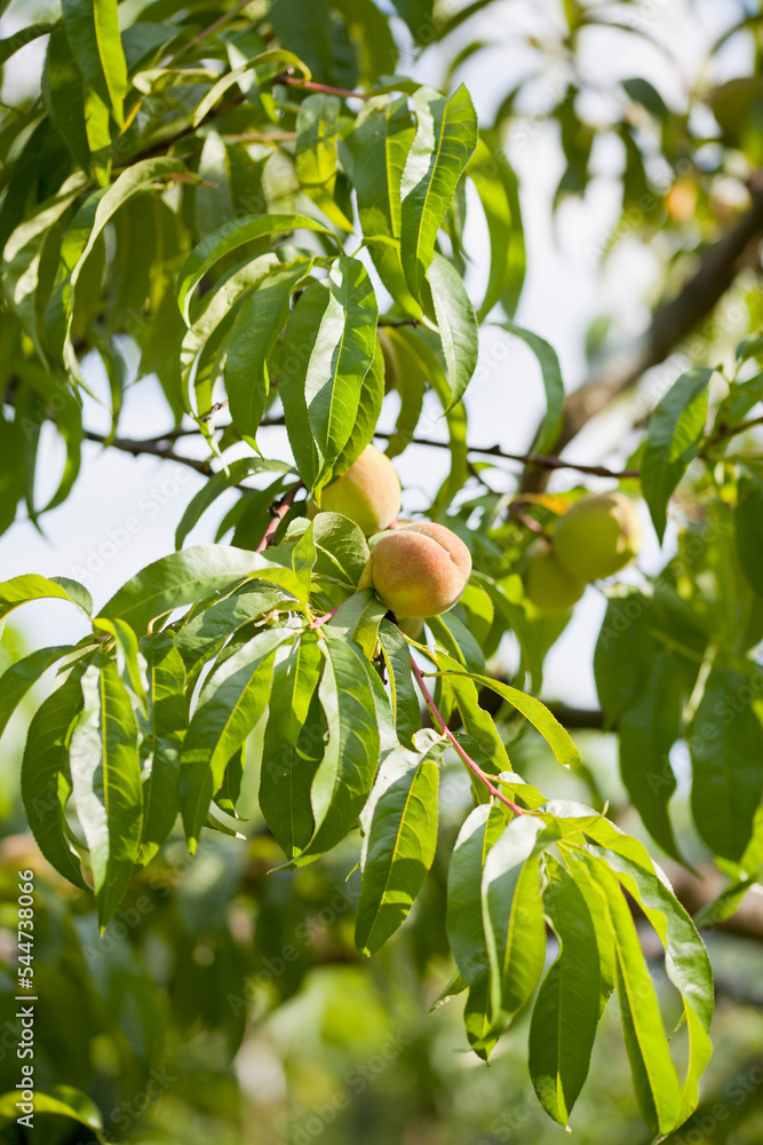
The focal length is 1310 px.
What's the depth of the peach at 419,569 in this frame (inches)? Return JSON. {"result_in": 28}
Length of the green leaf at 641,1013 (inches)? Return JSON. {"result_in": 5}
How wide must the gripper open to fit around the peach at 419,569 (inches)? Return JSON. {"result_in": 2}
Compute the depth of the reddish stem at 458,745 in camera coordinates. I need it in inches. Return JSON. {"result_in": 26}
